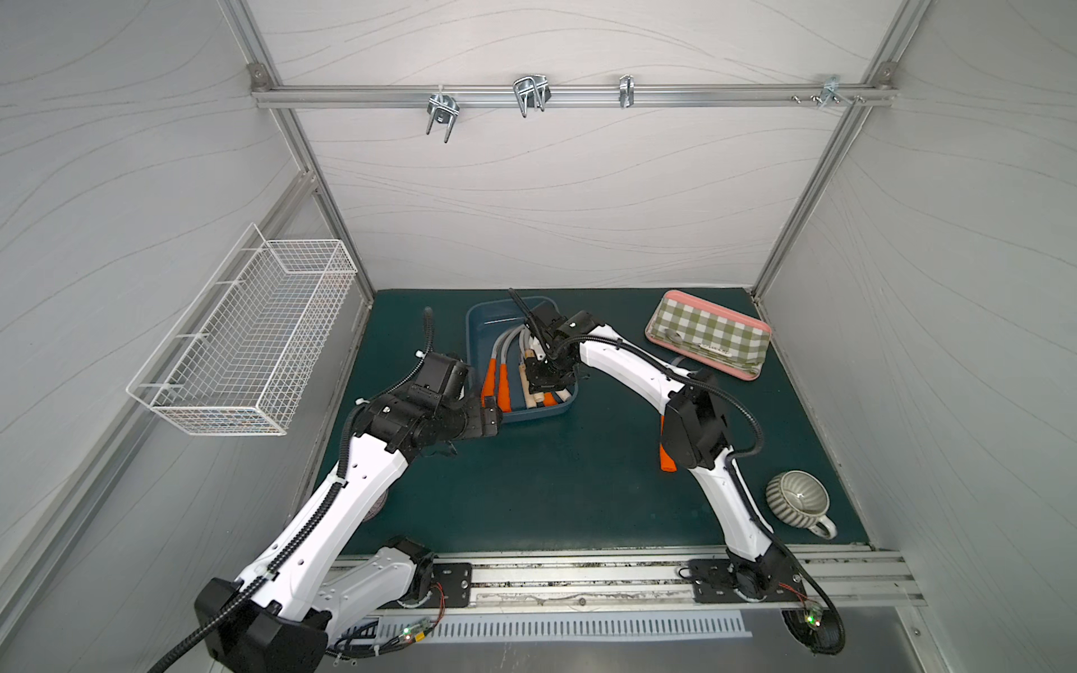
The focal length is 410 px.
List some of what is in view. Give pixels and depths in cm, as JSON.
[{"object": "aluminium base rail", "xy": [713, 579], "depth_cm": 74.9}, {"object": "pink tray with checkered cloth", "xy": [711, 333], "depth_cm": 113.5}, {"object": "white vent strip", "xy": [490, 628], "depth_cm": 71.1}, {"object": "grey ribbed mug", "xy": [799, 497], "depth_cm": 84.9}]
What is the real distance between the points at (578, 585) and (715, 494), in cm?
33.1
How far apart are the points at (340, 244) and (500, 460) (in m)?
0.552
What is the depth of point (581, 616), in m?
0.722
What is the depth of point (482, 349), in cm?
109.0
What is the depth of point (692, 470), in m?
0.596
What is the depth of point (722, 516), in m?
0.650
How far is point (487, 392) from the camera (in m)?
0.997
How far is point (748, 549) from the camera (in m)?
0.643
